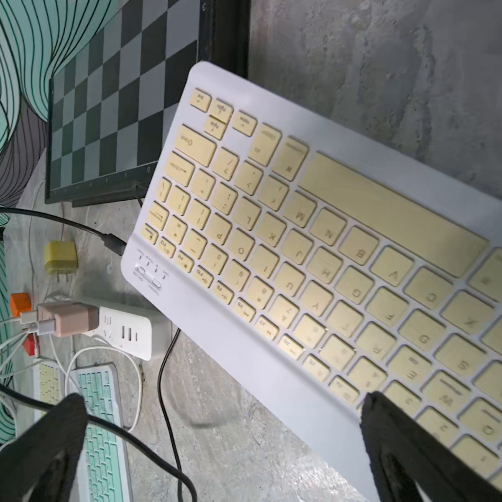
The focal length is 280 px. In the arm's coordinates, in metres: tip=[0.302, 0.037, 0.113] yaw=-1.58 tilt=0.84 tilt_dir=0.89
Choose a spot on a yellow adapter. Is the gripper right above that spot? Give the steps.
Yellow adapter: pixel (59, 249)
Going straight down, the gripper lands at: (313, 351)
Offset right in the image ≈ -0.408 m
Offset up in the image ≈ 0.051 m
Image right, in the arm's axes = (cos(yaw), sin(yaw)) = (cos(-1.58), sin(-1.58)) = (-0.009, -1.000)
Image up, in the arm's axes = (-sin(yaw), cos(yaw)) = (1.000, -0.009)
Move = offset right × image right + offset up × image up = -0.408 × (-0.009, -1.000) + 0.051 × (1.000, -0.009) = (0.055, 0.408) m
Goal = tip + move = (0.302, 0.037) + (0.055, 0.408) = (0.357, 0.445) m
Distance to move = √(0.055² + 0.408²) = 0.412 m
Lined up (within 0.02 m)? 0.412 ≥ 0.02, so no
